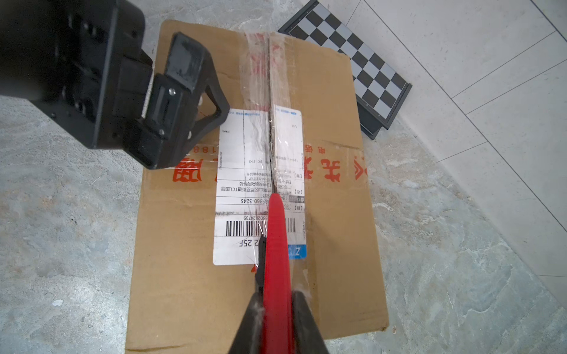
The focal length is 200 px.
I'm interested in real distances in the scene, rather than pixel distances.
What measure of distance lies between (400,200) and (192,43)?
39.2 cm

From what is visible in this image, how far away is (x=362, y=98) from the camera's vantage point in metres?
0.350

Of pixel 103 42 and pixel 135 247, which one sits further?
pixel 135 247

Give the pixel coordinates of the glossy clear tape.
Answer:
(260, 61)

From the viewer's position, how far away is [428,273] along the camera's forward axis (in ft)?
1.136

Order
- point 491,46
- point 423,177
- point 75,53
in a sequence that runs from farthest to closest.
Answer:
point 423,177
point 491,46
point 75,53

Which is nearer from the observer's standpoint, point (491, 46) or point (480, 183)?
point (491, 46)

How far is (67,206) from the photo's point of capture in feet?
0.799

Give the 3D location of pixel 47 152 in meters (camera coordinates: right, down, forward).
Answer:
(-0.284, -0.048, 0.251)

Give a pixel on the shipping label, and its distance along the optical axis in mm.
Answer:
(239, 183), 162 mm

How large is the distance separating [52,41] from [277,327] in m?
0.141

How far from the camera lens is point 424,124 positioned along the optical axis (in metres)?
0.413

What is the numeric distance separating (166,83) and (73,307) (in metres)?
0.271

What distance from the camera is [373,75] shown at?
37.1cm

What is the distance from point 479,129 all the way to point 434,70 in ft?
0.417

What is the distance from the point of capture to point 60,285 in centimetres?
22.5

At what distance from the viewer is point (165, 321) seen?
13.7cm

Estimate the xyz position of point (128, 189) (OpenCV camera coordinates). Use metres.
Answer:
(-0.191, -0.003, 0.263)

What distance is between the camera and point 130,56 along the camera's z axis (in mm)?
92

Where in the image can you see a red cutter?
[278,239]
